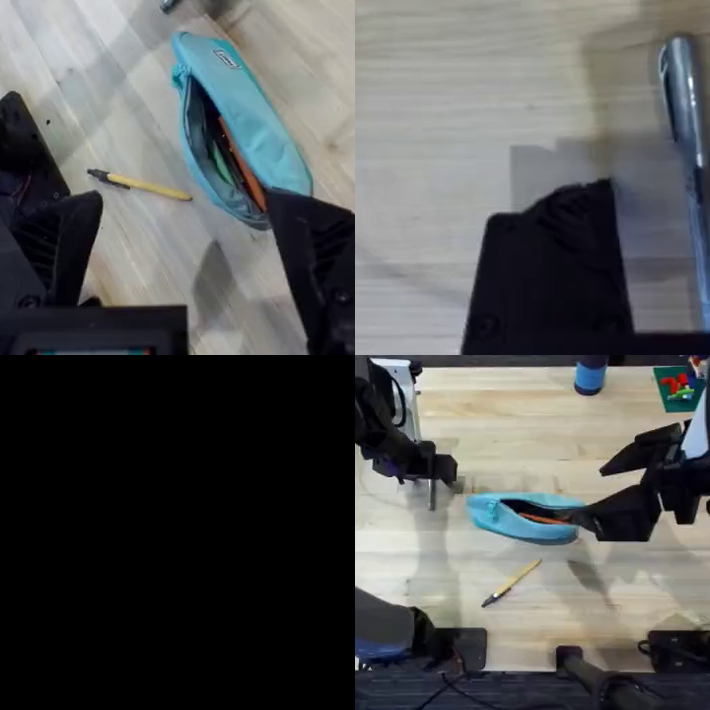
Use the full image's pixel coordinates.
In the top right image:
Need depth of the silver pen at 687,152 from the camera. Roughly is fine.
7 in
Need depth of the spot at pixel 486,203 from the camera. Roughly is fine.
8 in
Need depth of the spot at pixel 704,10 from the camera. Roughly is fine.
7 in
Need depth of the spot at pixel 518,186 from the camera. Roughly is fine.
8 in
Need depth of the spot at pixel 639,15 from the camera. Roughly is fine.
7 in
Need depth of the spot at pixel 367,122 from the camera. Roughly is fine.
8 in
